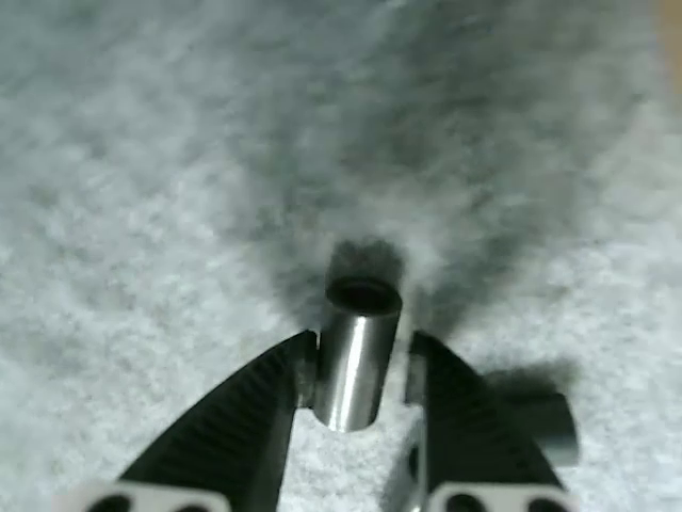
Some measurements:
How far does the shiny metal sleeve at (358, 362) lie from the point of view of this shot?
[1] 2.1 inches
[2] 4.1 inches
2
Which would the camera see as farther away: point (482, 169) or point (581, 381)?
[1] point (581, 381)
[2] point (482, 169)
1
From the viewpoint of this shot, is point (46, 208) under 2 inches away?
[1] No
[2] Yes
1
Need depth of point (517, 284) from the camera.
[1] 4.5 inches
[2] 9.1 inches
1
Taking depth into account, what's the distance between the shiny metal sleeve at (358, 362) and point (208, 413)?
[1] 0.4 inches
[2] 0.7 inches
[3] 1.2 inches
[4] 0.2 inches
3
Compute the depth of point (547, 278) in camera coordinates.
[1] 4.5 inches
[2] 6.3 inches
1
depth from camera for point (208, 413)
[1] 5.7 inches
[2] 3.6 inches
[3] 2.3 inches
2
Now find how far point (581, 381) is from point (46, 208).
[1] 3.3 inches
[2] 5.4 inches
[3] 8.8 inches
2
